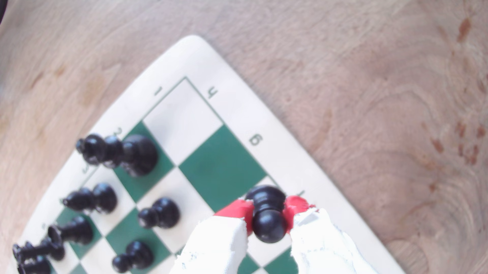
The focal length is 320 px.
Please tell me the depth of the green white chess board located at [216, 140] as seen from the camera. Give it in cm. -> 17.2 centimeters
